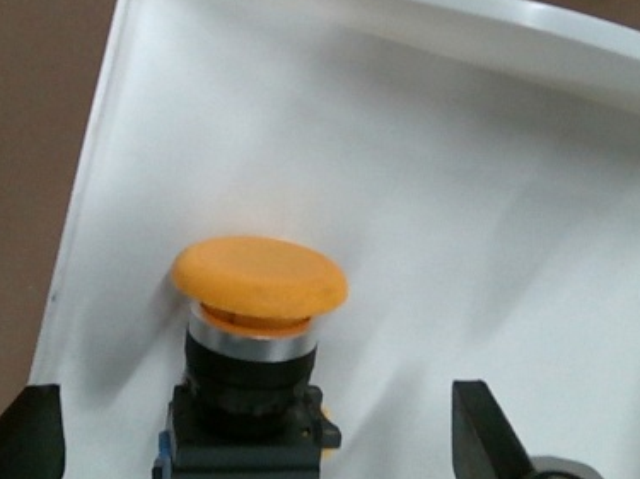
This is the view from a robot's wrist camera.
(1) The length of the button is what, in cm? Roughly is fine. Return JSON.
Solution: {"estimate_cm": 4}
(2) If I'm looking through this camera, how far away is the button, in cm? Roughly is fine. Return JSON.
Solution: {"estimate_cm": 14}
